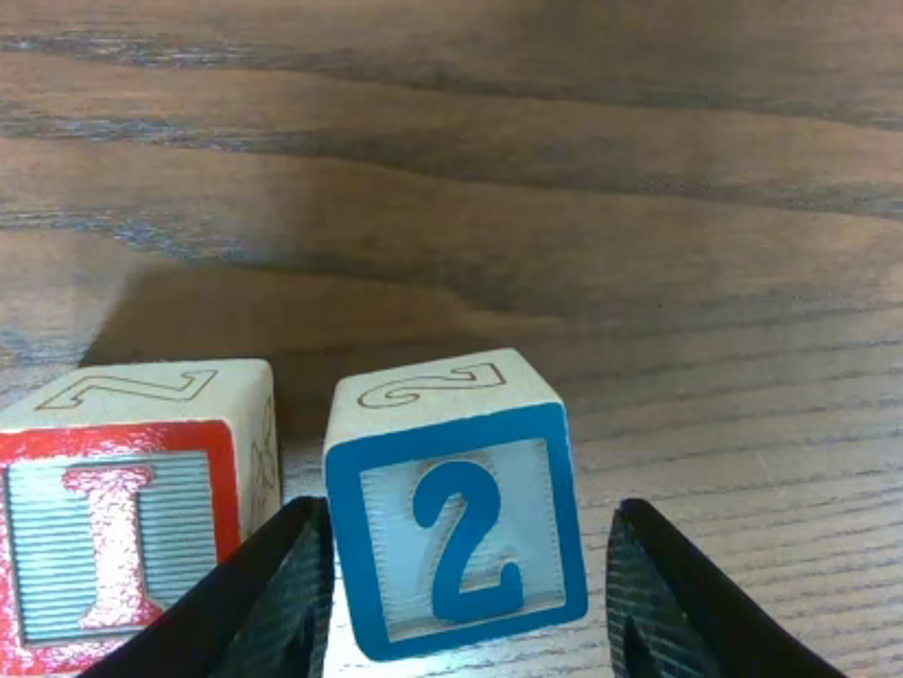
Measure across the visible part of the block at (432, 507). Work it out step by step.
True size ≈ 2.7 cm
Endpoints: (335, 525), (574, 481)
Apparent size = √((574 - 335)² + (525 - 481)²) = 243 px
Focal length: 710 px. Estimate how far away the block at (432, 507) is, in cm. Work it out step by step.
Distance from the camera = focal length × true size / apparent size = 710 × 2.7 / 243 = 7.9 cm
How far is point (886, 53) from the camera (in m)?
0.117
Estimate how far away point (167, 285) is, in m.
0.107
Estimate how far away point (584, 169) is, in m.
0.113
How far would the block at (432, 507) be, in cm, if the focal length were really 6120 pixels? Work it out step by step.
Distance from the camera = focal length × true size / apparent size = 6120 × 2.7 / 243 = 68.0 cm
